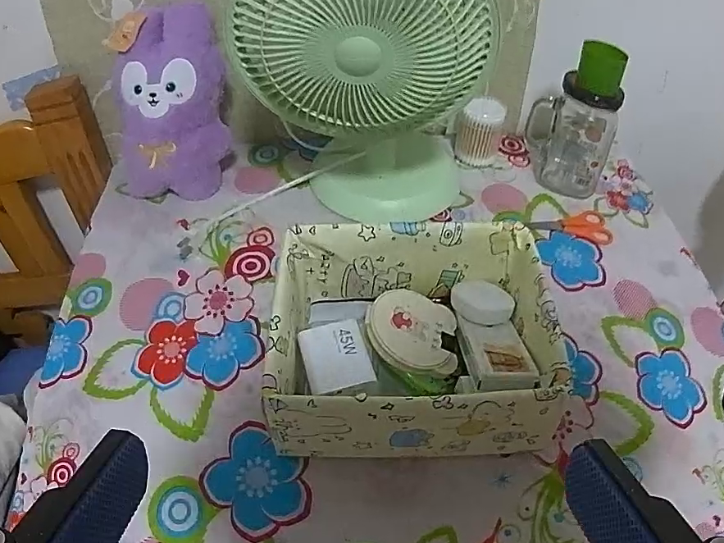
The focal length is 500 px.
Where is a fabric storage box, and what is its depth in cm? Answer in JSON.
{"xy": [345, 260], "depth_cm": 40.4}
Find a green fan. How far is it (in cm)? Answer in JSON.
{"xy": [363, 15], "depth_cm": 31.8}
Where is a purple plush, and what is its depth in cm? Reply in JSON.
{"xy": [176, 141], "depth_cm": 50.8}
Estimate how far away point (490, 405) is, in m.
0.293
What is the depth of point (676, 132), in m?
0.667
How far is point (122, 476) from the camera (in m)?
0.096
